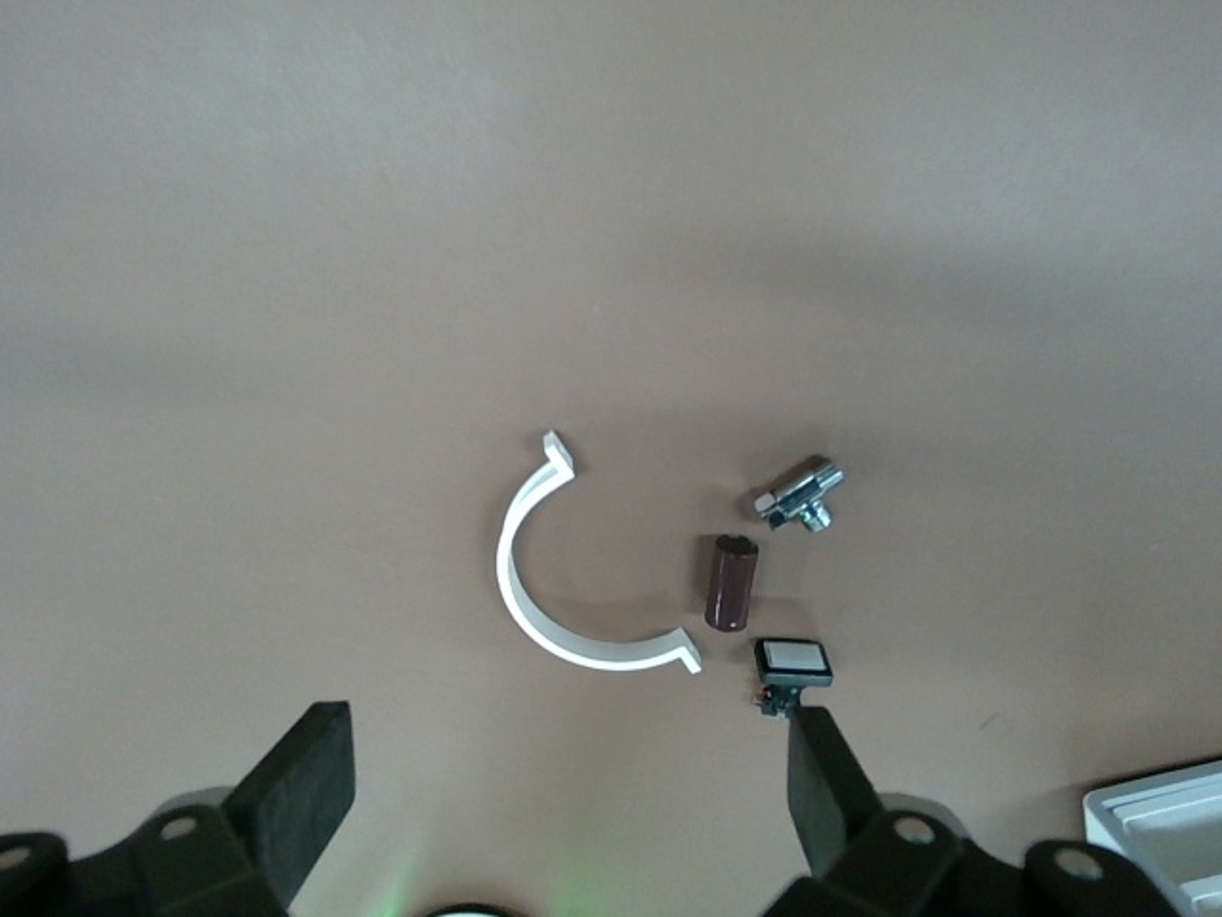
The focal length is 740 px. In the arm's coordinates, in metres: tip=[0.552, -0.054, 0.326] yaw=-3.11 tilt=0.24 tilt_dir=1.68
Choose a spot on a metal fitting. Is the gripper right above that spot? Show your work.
Metal fitting: pixel (795, 501)
Where the gripper would land: (589, 400)
Error right in the image ≈ 0.131 m
Error up in the image ≈ -0.068 m
Image right, in the arm's axes = (cos(yaw), sin(yaw)) = (cos(-3.11), sin(-3.11)) = (-1.000, -0.032)
Image up, in the arm's axes = (-sin(yaw), cos(yaw)) = (0.032, -1.000)
Move = error right × image right + error up × image up = 0.131 × (-1.000, -0.032) + (-0.068) × (0.032, -1.000) = (-0.133, 0.064) m
Target = tip + move = (0.552, -0.054) + (-0.133, 0.064) = (0.419, 0.010) m
Distance to move = √((-0.133)² + 0.064²) = 0.148 m
Lined up (within 0.02 m)? 0.148 ≥ 0.02, so no
